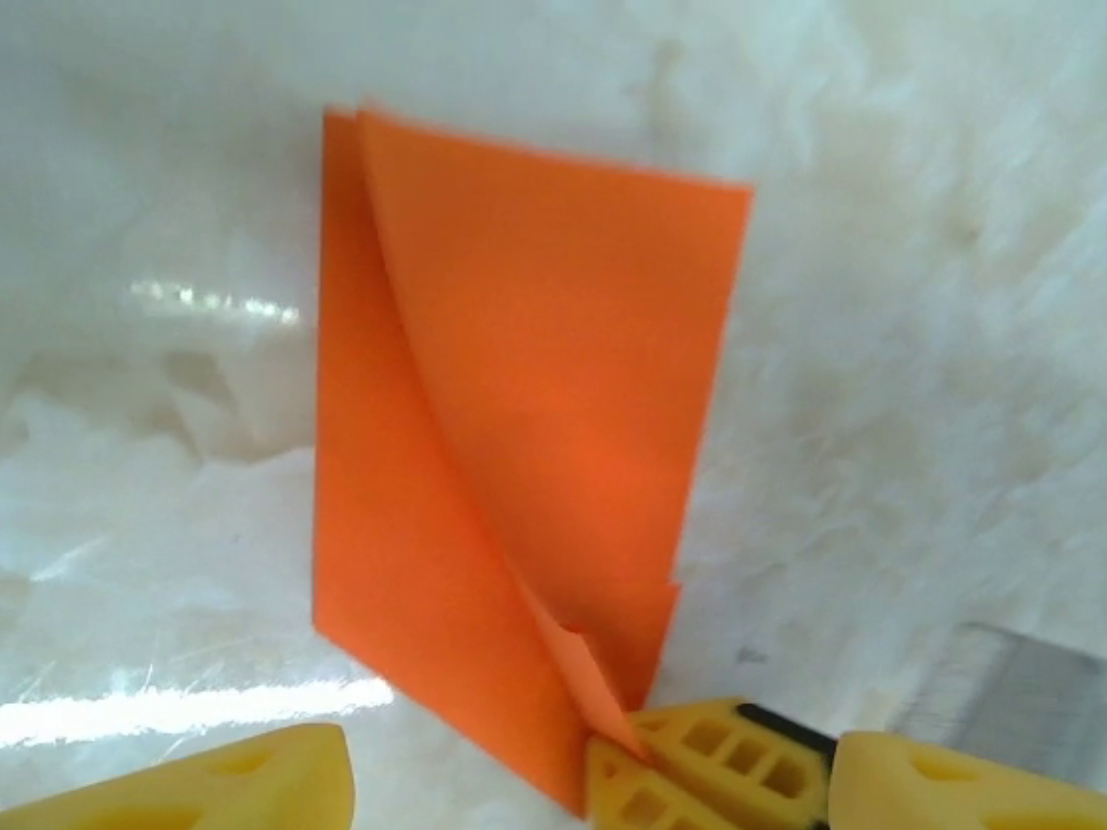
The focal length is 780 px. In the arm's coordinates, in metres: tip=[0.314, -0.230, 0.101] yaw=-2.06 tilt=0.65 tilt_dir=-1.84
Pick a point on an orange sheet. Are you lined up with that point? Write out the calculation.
Orange sheet: at (522, 321)
Going straight down, the gripper lands at: (340, 539)
Offset right in the image ≈ 0.044 m
Offset up in the image ≈ 0.041 m
Image right, in the arm's axes = (cos(yaw), sin(yaw)) = (cos(-2.06), sin(-2.06)) = (-0.470, -0.883)
Image up, in the arm's axes = (-sin(yaw), cos(yaw)) = (0.883, -0.470)
Move = offset right * image right + offset up * image up = 0.044 * (-0.470, -0.883) + 0.041 * (0.883, -0.470) = (0.016, -0.058) m
Goal = tip + move = (0.314, -0.230) + (0.016, -0.058) = (0.330, -0.288) m
Length of the move = sqrt(0.016^2 + (-0.058)^2) = 0.060 m
Lined up (within 0.02 m)? 0.060 >= 0.02, so no
